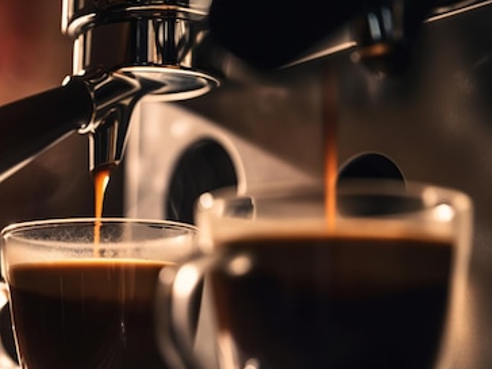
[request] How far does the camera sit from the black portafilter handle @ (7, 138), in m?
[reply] approx. 0.458 metres
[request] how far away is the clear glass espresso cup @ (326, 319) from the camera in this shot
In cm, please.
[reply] approx. 37.6 centimetres
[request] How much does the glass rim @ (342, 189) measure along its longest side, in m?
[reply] approx. 0.067 metres
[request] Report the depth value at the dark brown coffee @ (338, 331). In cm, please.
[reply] approx. 37.6 centimetres
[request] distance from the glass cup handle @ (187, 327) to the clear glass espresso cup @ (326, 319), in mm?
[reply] approx. 34 millimetres
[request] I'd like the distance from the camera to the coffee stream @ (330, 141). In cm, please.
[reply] approx. 41.6 centimetres
